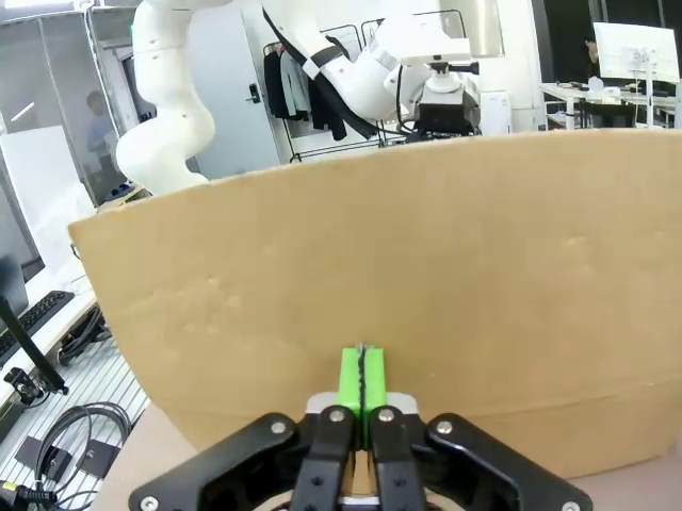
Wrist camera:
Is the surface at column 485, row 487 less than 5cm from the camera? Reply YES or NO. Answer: NO
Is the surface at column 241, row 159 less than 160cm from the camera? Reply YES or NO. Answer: NO
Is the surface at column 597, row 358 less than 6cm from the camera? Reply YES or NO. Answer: NO
